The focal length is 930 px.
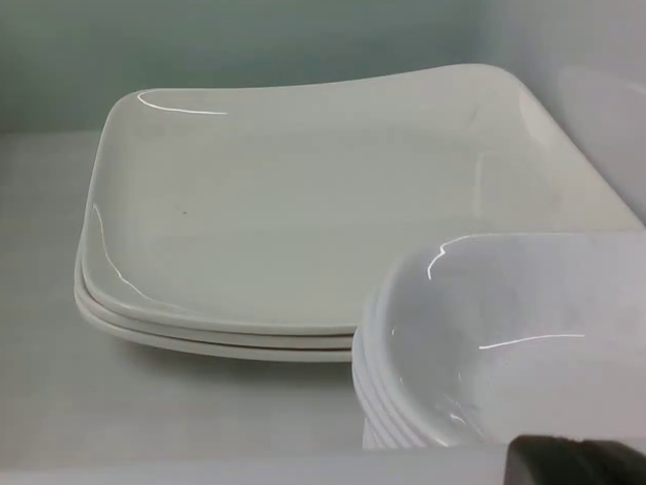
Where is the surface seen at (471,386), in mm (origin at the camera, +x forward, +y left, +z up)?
(281, -44, -43)

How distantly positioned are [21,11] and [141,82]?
3.28 inches

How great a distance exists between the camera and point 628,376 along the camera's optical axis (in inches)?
11.48

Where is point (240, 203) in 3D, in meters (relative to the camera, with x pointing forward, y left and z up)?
(0.462, 0.041, 0.020)

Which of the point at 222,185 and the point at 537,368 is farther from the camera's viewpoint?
the point at 222,185

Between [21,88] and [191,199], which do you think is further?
[21,88]

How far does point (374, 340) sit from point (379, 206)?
0.204 meters

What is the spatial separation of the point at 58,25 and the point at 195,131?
12.1 centimetres

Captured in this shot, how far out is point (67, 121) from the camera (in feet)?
1.930

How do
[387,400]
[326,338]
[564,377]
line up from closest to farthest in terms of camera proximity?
[387,400] → [564,377] → [326,338]

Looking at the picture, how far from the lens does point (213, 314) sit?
377mm

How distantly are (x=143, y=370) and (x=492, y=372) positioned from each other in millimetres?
153

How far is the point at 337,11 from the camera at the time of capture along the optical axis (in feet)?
1.893

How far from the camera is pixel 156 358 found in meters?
0.384

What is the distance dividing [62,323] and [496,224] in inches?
8.10

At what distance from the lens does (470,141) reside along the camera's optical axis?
51.7 cm

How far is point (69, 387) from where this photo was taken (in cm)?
36.7

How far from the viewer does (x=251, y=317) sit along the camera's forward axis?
1.231 ft

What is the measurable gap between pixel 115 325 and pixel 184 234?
0.081 m

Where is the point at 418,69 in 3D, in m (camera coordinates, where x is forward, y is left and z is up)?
(0.602, -0.059, 0.109)

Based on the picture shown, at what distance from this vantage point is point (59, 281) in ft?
1.424

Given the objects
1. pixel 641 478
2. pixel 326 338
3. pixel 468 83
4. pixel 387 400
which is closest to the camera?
pixel 641 478
